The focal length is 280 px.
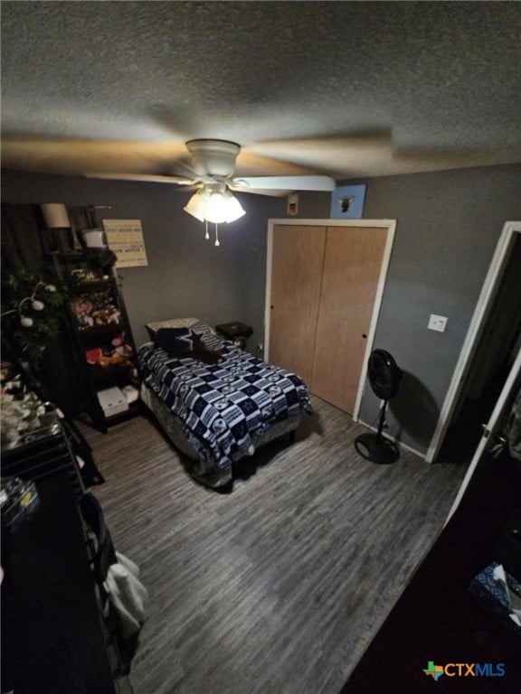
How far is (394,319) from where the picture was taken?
97.9 inches

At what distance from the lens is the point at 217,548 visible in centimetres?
182

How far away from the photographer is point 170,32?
524 mm

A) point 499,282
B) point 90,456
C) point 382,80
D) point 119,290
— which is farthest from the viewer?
point 119,290

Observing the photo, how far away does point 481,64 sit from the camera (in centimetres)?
61

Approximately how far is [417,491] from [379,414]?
2.42 feet

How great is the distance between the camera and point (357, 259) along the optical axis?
2633mm

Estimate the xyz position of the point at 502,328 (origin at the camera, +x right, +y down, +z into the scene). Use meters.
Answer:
(2.75, -0.21, 3.17)

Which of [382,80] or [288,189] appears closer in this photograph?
[382,80]

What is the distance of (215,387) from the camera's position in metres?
2.38

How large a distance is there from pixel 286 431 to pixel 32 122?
248 cm

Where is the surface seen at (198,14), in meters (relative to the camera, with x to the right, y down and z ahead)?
(-0.11, -0.56, 0.47)

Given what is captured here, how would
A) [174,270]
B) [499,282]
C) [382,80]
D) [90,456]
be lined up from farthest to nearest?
[174,270] → [90,456] → [499,282] → [382,80]

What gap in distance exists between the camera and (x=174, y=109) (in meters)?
0.90

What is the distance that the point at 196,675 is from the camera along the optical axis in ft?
4.29

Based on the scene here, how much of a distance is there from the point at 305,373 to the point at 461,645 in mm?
2743

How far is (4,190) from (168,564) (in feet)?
9.81

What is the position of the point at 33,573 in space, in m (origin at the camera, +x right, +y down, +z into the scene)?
(-0.75, 0.75, 0.92)

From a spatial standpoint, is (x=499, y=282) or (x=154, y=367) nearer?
(x=499, y=282)

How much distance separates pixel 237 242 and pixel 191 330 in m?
1.37

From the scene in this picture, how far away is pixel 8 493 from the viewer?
115 cm

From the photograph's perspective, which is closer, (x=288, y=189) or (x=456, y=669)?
(x=456, y=669)

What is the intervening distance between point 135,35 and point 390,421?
295 centimetres
